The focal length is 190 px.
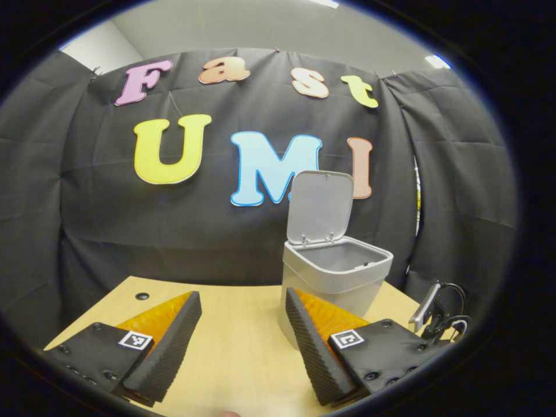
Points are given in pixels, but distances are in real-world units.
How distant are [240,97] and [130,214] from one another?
31.00 inches

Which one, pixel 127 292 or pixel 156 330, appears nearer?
pixel 156 330

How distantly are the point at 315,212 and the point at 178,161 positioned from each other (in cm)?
58.6

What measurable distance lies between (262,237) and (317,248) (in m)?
0.320

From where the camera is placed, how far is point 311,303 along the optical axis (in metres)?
0.123

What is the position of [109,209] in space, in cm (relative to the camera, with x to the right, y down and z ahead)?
(-74.6, -0.5, 57.6)

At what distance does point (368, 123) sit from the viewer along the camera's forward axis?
0.926 m

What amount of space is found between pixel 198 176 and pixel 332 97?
0.877 meters

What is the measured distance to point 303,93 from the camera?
797 millimetres

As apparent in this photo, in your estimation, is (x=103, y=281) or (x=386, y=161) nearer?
(x=103, y=281)

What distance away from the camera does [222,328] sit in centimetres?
43.3

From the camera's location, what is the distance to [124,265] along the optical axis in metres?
0.607

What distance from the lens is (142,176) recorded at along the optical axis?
61.8cm

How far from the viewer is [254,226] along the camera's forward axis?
30.21 inches

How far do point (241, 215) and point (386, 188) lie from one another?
846mm

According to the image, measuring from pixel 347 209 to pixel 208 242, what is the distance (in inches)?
21.80

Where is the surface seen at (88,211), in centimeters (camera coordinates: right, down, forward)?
(-88.4, 0.5, 53.5)

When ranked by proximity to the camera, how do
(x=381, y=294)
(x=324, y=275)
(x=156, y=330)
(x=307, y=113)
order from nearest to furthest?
(x=156, y=330)
(x=324, y=275)
(x=381, y=294)
(x=307, y=113)

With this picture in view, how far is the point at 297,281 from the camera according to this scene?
389 millimetres

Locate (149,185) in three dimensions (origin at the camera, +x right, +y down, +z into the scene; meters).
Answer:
(-0.527, -0.117, 0.633)

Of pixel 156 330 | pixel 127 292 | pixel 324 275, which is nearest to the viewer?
pixel 156 330

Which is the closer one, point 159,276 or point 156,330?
point 156,330

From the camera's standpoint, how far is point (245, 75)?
71.8cm
